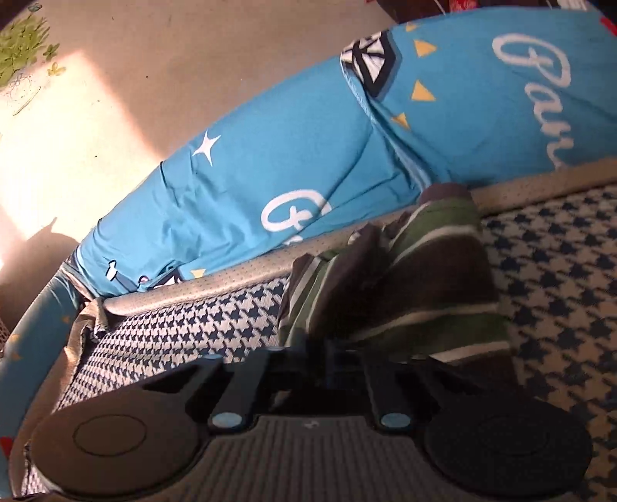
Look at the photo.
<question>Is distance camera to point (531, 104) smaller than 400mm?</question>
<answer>yep</answer>
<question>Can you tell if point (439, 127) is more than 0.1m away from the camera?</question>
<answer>yep</answer>
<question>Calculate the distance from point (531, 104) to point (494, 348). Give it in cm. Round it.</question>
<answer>About 22cm.</answer>
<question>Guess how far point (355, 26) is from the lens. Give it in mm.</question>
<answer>Roughly 896mm from the viewpoint.</answer>
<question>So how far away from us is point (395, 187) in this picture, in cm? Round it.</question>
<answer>It's 25cm away.</answer>
